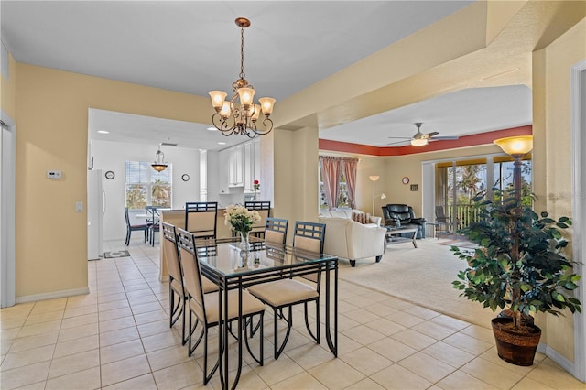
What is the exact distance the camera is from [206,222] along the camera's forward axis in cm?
427

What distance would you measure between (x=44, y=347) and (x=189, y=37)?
2944 millimetres

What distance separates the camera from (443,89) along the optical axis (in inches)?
125

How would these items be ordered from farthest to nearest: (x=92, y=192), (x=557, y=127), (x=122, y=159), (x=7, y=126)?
(x=122, y=159) → (x=92, y=192) → (x=7, y=126) → (x=557, y=127)

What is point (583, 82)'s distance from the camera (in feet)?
6.66

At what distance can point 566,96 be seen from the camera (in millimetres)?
2119

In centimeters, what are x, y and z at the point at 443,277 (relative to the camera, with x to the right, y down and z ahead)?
(225, 124, 450)

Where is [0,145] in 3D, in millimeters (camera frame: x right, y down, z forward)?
(-3119, -532, 3213)

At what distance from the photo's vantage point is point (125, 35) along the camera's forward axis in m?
2.83

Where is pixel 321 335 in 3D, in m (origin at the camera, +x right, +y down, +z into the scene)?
(0.25, 1.24, 2.65)

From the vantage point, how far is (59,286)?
361cm

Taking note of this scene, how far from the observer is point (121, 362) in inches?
87.8

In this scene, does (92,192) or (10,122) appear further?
(92,192)

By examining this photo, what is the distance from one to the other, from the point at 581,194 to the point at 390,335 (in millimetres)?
1770

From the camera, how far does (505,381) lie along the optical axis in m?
2.01

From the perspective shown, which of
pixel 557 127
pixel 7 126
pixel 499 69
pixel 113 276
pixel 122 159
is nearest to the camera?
pixel 557 127

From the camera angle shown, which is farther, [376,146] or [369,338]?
[376,146]

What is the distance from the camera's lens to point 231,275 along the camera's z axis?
1915 mm

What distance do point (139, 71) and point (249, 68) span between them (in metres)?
1.36

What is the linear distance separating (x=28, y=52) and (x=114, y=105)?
97 centimetres

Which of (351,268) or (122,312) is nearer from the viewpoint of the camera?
(122,312)

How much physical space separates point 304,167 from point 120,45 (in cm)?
308

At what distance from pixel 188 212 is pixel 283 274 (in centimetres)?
235
